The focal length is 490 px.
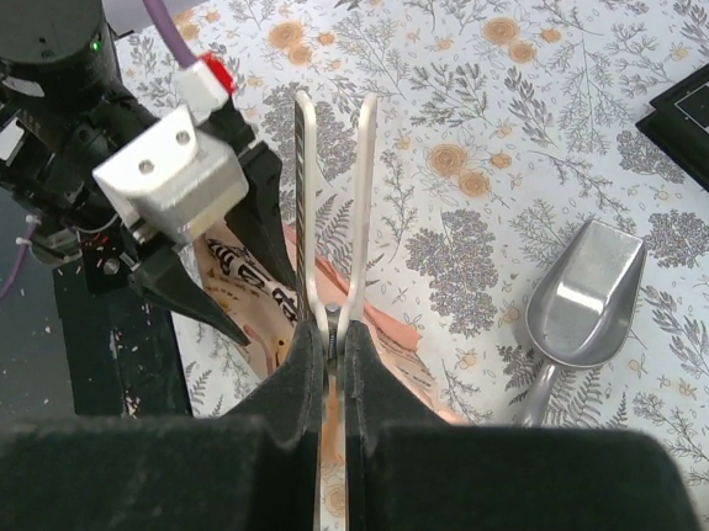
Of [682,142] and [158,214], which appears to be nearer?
[158,214]

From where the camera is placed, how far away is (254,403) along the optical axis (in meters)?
0.084

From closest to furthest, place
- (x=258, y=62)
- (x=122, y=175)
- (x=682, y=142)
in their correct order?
(x=122, y=175)
(x=682, y=142)
(x=258, y=62)

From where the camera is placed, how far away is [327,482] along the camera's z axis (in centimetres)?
8.0

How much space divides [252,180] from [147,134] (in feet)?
0.235

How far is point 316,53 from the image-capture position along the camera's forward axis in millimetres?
603

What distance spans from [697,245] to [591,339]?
136 millimetres

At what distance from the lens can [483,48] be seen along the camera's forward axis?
0.565 meters

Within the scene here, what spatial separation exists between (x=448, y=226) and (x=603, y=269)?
0.485 feet

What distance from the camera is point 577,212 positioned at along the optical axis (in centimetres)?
48.0

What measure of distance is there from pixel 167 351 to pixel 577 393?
40.0 cm

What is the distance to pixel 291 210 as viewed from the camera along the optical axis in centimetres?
53.1

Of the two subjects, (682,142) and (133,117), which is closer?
(133,117)

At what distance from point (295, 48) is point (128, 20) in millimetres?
285

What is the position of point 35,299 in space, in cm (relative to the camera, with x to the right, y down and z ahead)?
(-37.0, 4.0, 54.6)

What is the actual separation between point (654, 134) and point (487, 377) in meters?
0.298

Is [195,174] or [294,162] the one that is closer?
[195,174]

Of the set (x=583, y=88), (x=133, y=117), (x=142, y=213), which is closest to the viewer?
(x=142, y=213)

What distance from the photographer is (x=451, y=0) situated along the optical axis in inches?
23.54

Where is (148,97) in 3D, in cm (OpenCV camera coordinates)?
(-26.9, -21.9, 62.4)

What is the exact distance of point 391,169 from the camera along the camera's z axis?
52.9 cm

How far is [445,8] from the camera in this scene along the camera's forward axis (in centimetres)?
59.6

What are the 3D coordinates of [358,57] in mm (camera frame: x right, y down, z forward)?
(4, -253, 590)
